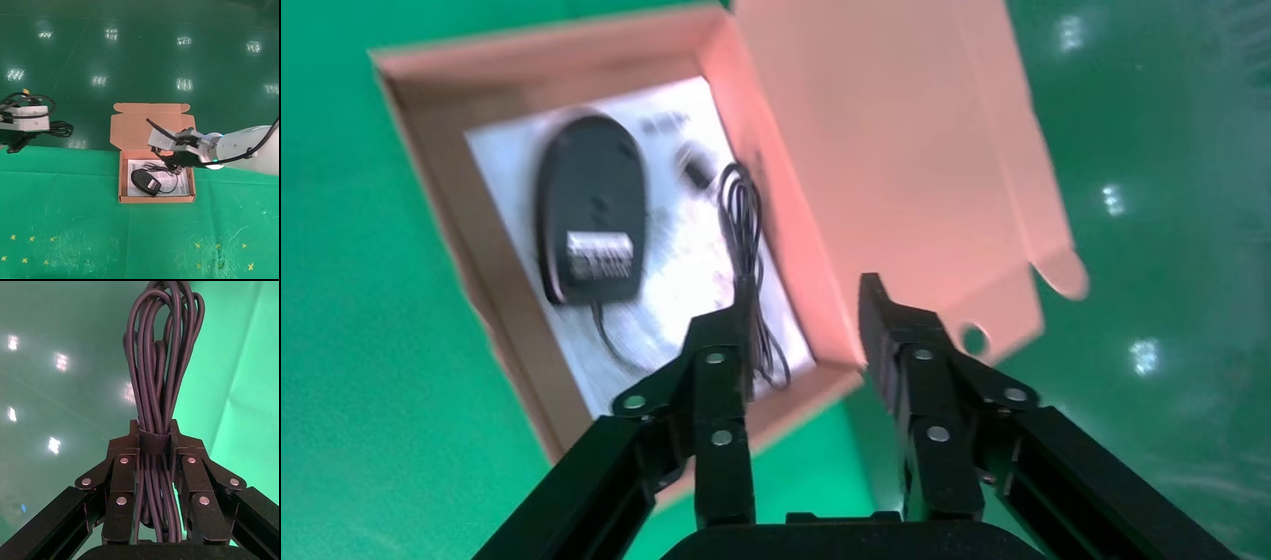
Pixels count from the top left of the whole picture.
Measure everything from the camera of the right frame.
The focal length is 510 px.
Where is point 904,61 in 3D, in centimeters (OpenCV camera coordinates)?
(8.7, -15.8, 35.6)

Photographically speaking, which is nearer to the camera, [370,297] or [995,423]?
[995,423]

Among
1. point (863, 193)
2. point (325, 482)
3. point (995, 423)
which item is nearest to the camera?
point (995, 423)

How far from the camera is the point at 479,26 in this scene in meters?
0.291

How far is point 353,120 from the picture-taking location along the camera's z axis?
0.849 ft

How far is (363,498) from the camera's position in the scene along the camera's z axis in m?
0.250

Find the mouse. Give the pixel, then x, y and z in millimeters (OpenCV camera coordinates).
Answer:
(590, 208), at (-109, -45, 293)

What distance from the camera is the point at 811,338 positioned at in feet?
1.199

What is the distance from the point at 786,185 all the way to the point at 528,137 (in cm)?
15.3

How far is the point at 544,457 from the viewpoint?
0.282m

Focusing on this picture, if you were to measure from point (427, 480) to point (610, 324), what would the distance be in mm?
121

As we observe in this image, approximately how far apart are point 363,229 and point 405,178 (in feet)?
0.108

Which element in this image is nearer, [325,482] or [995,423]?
[995,423]

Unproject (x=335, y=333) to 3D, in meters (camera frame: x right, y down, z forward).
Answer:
(-0.217, 0.024, 0.247)

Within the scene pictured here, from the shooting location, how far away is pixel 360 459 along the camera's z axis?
25.0 cm

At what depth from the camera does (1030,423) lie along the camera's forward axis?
0.342ft

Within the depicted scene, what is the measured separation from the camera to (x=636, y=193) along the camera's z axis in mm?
309

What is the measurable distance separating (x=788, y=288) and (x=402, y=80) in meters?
0.245

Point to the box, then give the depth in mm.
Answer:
(481, 232), 279 mm
